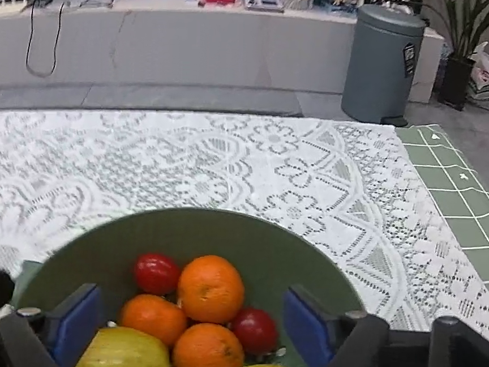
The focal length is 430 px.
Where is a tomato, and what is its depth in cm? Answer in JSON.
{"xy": [157, 274], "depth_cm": 27.2}
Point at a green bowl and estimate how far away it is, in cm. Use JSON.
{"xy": [270, 256], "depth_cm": 27.5}
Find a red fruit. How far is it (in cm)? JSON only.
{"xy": [254, 328], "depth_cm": 26.6}
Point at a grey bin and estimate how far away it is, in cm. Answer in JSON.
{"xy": [386, 37], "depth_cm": 121.7}
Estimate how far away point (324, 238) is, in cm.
37.6
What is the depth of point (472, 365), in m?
0.065
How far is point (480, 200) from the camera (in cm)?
42.5
